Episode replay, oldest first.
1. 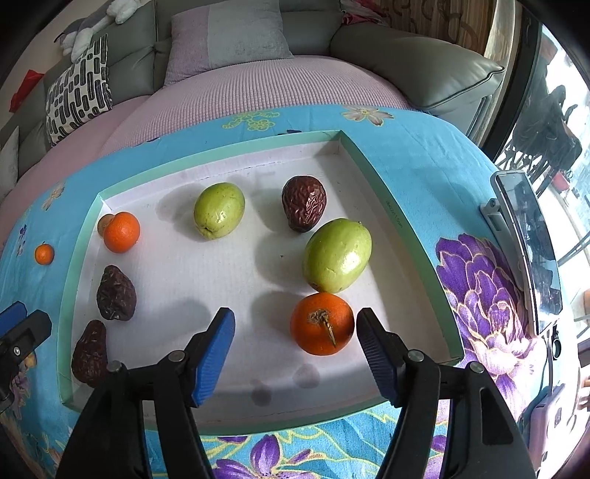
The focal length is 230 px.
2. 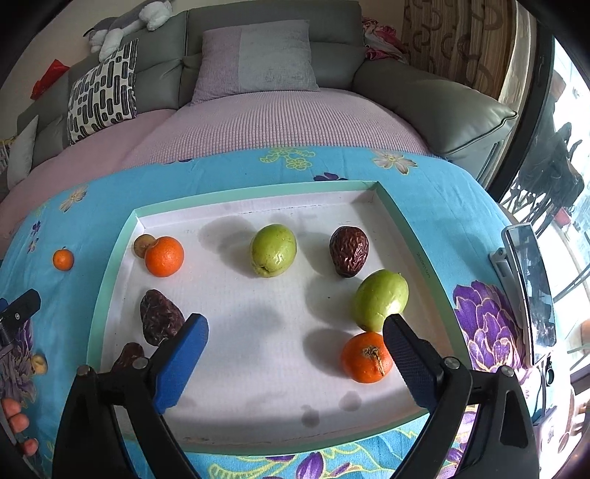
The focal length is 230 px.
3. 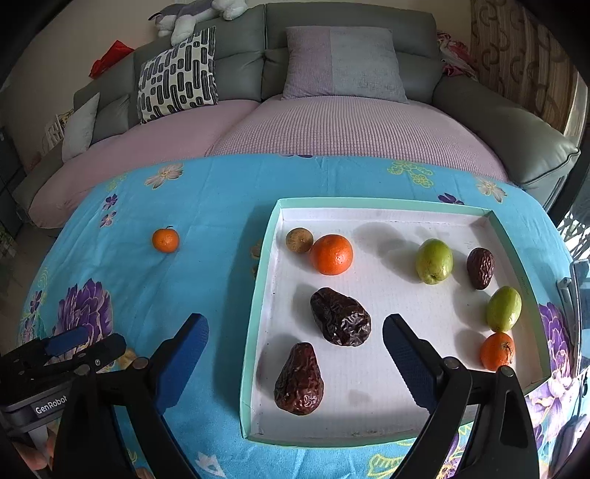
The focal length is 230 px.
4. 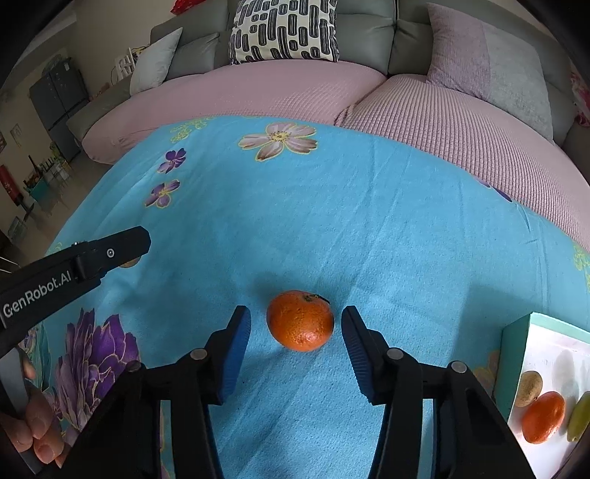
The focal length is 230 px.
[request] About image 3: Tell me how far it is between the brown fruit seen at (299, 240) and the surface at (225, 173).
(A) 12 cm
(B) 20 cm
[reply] (B) 20 cm
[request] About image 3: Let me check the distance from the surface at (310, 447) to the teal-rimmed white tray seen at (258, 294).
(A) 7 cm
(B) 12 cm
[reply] (B) 12 cm
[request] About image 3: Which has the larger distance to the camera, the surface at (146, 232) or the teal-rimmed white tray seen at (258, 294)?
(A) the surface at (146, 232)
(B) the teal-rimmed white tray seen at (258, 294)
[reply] (A) the surface at (146, 232)
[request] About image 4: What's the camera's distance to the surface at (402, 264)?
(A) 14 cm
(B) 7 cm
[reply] (A) 14 cm
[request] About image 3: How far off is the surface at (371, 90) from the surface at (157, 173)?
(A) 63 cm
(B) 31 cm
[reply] (A) 63 cm
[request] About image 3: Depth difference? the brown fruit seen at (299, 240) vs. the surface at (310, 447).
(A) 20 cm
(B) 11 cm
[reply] (B) 11 cm
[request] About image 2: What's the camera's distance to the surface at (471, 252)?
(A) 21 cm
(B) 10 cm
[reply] (A) 21 cm
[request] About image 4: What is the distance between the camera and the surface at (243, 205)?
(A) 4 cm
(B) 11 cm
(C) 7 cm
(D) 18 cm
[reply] (D) 18 cm
